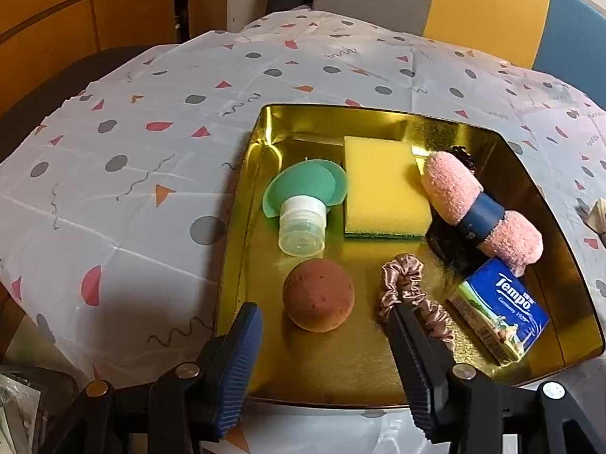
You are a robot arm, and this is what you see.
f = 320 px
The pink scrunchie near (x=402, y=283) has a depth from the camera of 22.6 centimetres.
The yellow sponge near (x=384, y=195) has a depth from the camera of 25.4 centimetres.
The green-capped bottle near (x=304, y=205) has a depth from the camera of 23.7 centimetres.
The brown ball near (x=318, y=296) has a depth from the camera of 17.4 centimetres.
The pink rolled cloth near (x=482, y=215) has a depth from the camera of 23.1 centimetres.
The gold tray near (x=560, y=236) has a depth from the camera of 22.9 centimetres.
